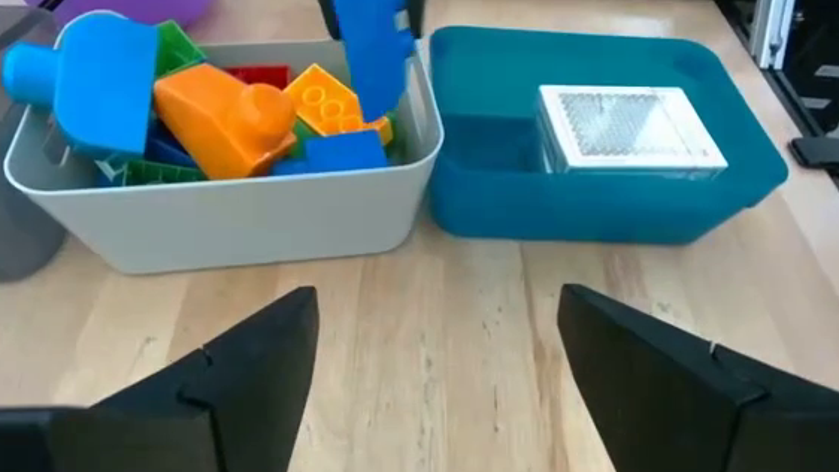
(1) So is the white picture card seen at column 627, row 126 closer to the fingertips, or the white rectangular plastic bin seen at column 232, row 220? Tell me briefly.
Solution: Should be the white rectangular plastic bin.
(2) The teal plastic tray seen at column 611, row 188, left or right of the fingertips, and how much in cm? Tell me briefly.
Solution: 10.1 cm right, approximately.
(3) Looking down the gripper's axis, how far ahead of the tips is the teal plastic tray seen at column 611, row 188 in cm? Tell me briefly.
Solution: About 13.9 cm, forward only.
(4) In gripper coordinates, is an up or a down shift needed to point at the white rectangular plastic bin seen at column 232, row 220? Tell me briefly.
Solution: You'd move down.
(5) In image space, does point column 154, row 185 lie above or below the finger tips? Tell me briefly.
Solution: In the camera image, point column 154, row 185 is above the finger tips.
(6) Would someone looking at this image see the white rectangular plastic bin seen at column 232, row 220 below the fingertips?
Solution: No.
